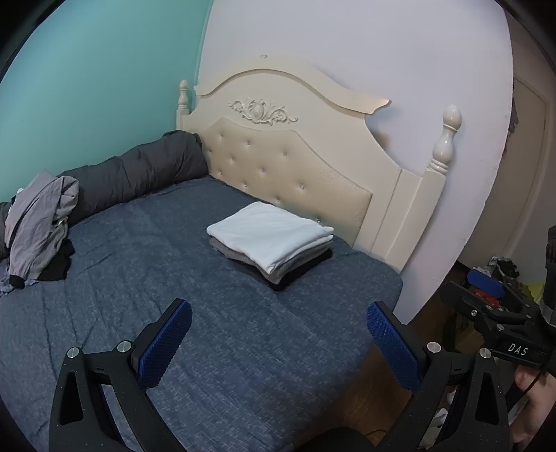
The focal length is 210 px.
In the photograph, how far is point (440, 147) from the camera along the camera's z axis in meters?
0.413

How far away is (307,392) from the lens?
0.343m

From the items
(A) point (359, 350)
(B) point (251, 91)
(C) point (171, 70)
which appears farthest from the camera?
(C) point (171, 70)

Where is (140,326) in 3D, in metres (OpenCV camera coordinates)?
(-0.344, 0.227, 0.425)

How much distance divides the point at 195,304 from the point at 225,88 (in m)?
0.895

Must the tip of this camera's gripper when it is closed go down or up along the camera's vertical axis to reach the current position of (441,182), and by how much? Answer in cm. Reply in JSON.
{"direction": "up", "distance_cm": 18.4}

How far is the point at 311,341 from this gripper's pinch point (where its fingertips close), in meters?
0.382

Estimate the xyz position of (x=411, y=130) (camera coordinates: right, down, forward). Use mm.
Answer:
(402, -317, 495)

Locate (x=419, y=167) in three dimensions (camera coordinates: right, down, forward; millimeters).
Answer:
(434, -212, 526)

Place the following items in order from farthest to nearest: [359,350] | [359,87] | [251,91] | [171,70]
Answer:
[171,70], [251,91], [359,87], [359,350]

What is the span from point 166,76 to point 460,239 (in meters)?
1.619

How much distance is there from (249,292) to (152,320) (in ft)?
0.899

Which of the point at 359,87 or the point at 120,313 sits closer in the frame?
the point at 120,313

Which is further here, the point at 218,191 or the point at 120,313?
the point at 218,191

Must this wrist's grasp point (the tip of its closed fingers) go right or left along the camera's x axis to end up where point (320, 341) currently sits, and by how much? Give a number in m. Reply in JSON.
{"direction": "right", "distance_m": 0.099}

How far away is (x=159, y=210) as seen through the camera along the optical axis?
2.700ft

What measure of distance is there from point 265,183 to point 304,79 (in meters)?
0.447

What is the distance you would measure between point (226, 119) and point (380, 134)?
0.662 metres

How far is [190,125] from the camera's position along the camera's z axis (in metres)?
1.035

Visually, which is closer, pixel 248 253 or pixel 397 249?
pixel 248 253

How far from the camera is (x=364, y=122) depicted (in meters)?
0.537

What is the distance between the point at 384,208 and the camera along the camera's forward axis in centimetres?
61.0

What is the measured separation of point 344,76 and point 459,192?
512mm

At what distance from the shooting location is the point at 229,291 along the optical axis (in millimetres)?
550

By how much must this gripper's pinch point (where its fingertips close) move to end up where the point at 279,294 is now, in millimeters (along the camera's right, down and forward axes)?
(6, 117, 417)

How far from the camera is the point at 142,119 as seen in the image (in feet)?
3.111

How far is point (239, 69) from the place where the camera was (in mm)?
694
